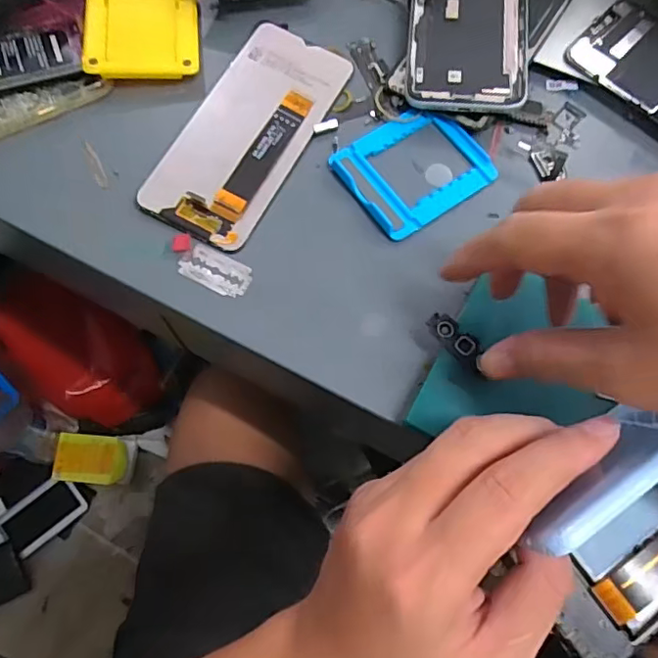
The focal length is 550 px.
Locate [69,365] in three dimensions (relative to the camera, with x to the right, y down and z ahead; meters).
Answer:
(-0.409, 0.058, 0.872)

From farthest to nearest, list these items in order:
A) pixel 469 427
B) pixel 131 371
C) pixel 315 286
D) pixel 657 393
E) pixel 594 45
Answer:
pixel 131 371 > pixel 594 45 > pixel 315 286 > pixel 469 427 > pixel 657 393

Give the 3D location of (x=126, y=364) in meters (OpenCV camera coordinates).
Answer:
(-0.331, 0.059, 0.909)

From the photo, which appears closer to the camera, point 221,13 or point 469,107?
point 469,107

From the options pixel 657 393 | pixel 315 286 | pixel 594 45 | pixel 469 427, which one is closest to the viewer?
pixel 657 393

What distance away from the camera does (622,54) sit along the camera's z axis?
1.184 feet

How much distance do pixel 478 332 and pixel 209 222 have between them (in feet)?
0.542

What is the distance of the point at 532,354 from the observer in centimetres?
22.6

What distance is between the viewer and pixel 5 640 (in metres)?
0.840

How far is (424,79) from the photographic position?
342 mm

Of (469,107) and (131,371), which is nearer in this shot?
(469,107)

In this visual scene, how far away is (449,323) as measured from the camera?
0.291m

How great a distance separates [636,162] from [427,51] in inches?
5.90

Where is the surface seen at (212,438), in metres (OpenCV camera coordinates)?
(-0.113, 0.106, 0.539)

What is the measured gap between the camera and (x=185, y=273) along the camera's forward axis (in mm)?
316

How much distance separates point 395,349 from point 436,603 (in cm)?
14.0

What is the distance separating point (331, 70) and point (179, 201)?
0.134 meters

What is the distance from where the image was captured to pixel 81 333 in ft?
2.858

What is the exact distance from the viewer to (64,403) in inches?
34.84

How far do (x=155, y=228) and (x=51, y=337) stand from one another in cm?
62.0

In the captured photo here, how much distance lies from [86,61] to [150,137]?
60 mm

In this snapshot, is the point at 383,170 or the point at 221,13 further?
the point at 221,13

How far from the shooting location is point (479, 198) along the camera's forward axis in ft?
1.093
